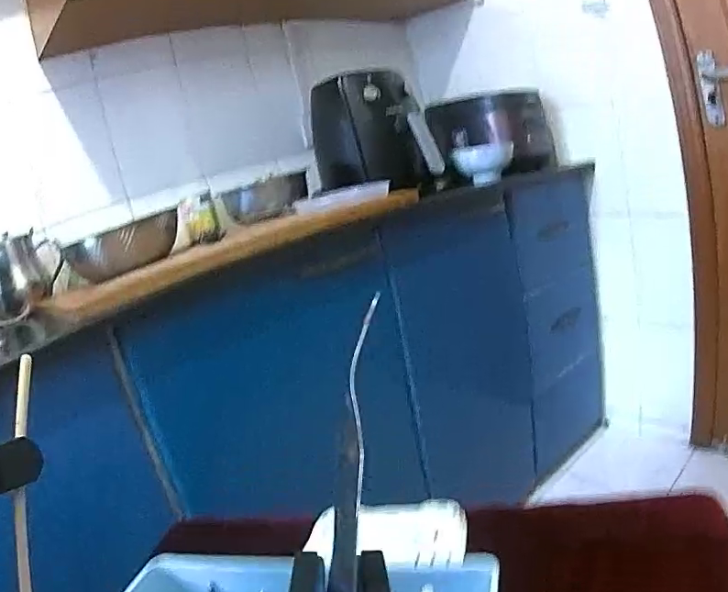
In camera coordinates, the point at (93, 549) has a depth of 63cm.
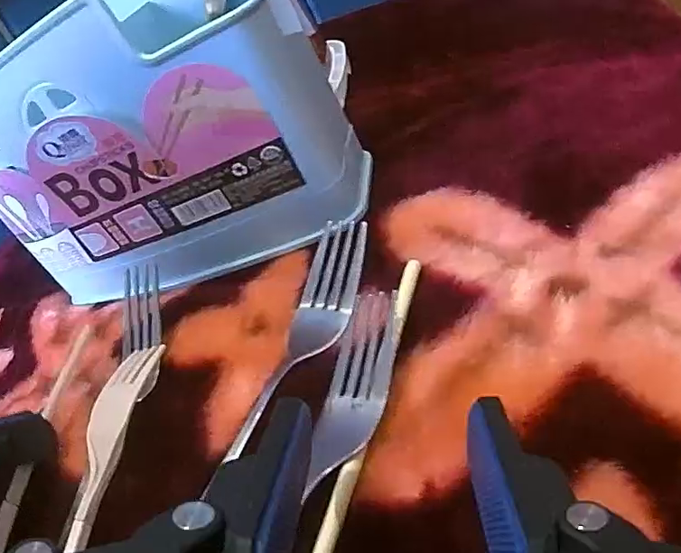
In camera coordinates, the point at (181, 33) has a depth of 24cm.
